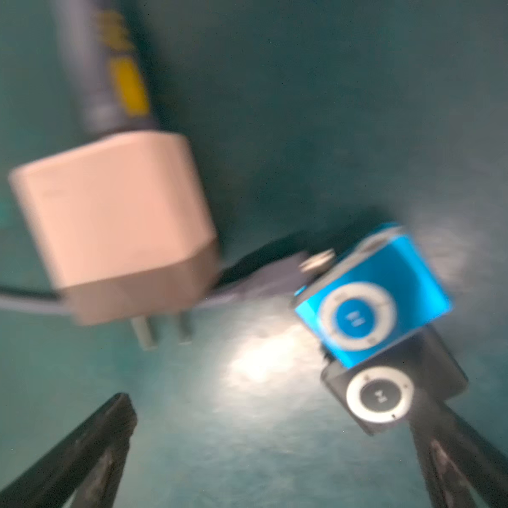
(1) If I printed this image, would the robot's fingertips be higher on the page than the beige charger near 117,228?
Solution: no
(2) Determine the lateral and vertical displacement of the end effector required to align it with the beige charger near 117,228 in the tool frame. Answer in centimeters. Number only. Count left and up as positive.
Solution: (4.2, 5.8)
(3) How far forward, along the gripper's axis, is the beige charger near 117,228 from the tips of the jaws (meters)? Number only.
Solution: 0.008
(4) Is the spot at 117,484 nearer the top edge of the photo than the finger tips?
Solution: no
